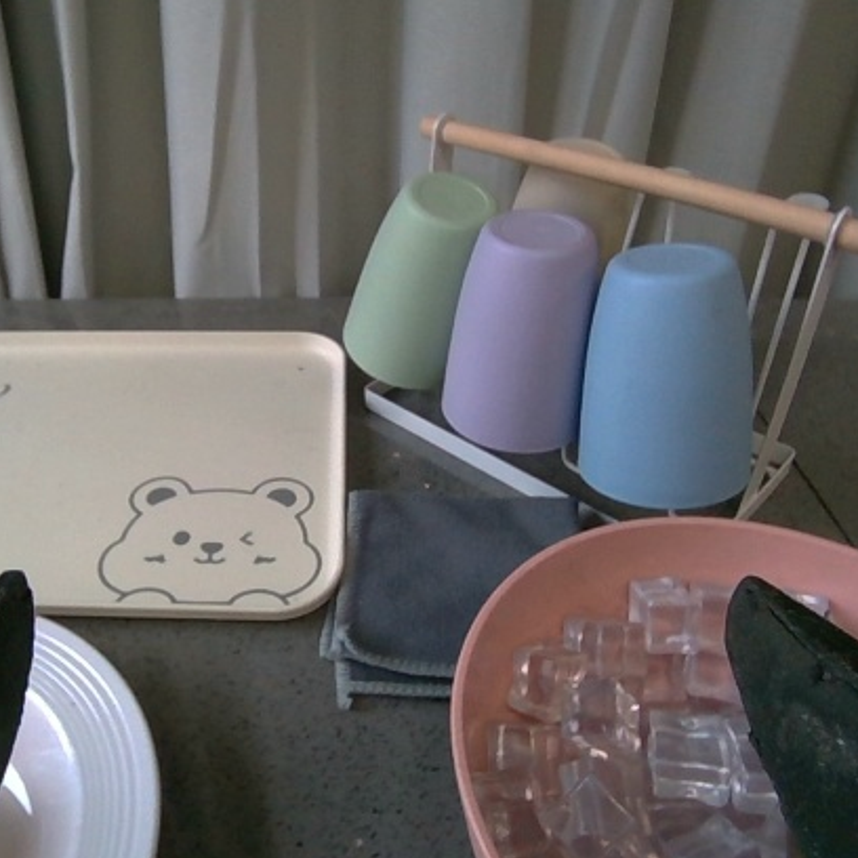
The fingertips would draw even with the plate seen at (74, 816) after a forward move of 0.109 meters.
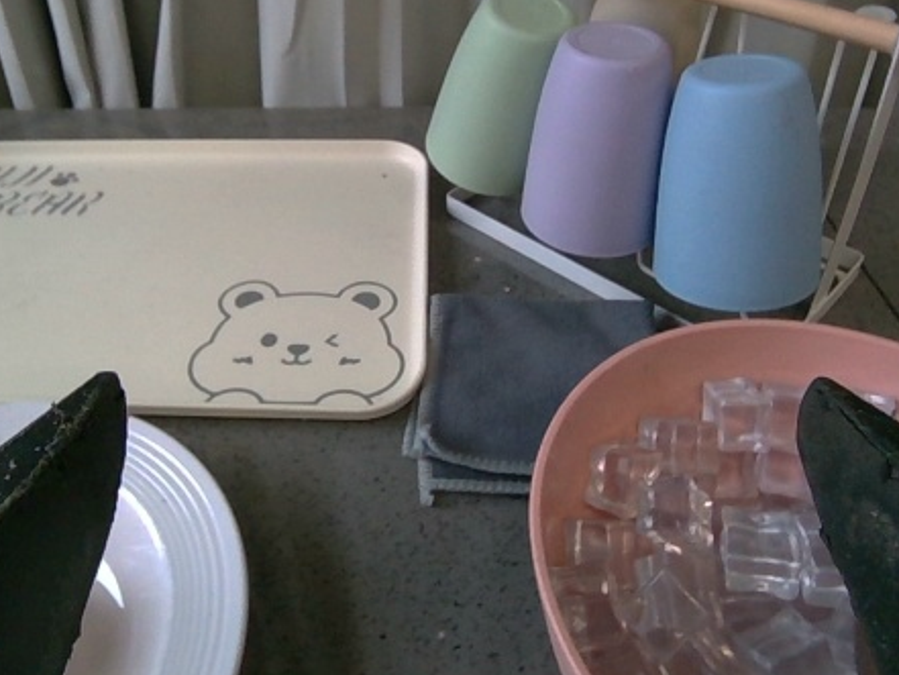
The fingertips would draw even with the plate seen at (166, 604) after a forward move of 0.111 meters.
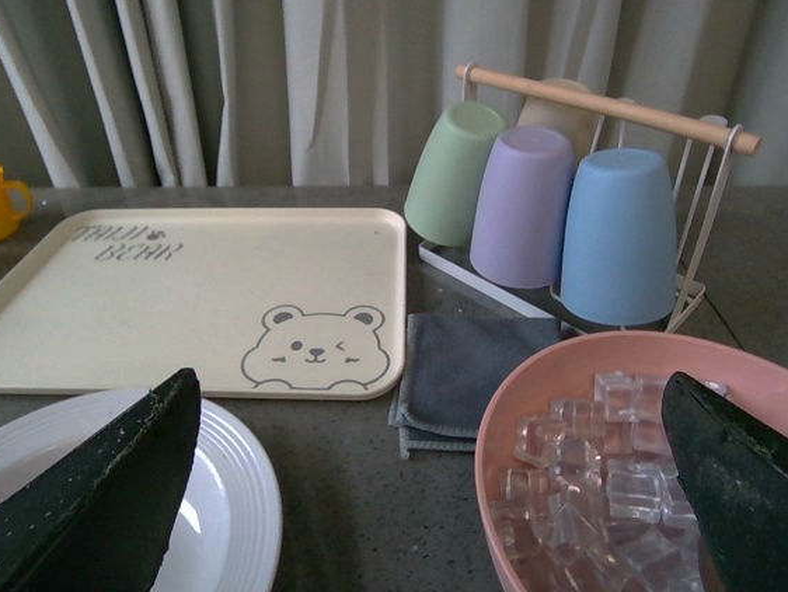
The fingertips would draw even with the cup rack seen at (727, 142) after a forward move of 0.267 meters.
